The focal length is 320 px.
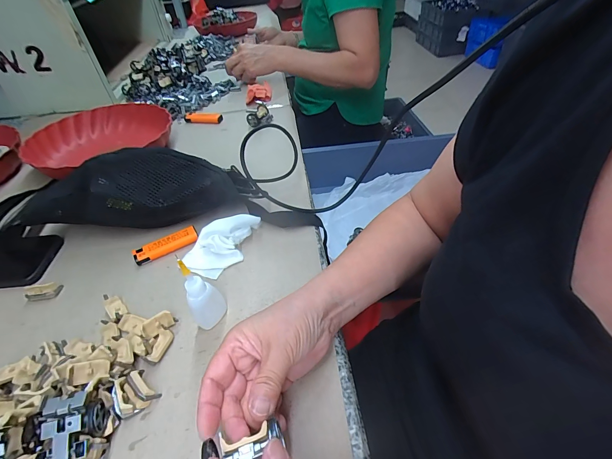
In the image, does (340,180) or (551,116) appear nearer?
(551,116)

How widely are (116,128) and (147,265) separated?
42.4 cm

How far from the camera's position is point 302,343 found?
0.821 ft

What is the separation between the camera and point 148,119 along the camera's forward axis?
656 mm

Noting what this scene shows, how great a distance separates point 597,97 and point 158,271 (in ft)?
1.376

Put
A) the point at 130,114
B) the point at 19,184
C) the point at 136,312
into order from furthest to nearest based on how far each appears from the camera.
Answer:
the point at 130,114 > the point at 19,184 > the point at 136,312

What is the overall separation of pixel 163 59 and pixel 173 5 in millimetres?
732

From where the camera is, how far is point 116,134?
67.4 cm

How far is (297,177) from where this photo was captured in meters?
0.501

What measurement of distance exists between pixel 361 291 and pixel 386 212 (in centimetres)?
11.2

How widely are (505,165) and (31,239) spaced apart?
57.1 centimetres

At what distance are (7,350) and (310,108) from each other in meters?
0.831

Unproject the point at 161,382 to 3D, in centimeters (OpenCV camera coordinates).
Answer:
(-13.4, 14.2, 29.4)

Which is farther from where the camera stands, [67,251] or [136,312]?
[67,251]

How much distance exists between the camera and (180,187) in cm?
40.9

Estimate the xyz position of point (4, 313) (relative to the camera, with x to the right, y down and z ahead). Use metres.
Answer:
(-0.349, 0.097, 0.366)

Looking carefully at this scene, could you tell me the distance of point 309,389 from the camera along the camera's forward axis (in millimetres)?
276

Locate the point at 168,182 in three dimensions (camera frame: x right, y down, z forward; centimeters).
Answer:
(-17.7, -6.1, 40.9)

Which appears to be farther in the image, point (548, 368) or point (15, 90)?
point (15, 90)

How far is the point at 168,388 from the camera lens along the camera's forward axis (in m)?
0.290

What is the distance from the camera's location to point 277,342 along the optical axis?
0.242m

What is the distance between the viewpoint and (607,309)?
0.145m

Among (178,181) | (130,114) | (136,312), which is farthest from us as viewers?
(130,114)
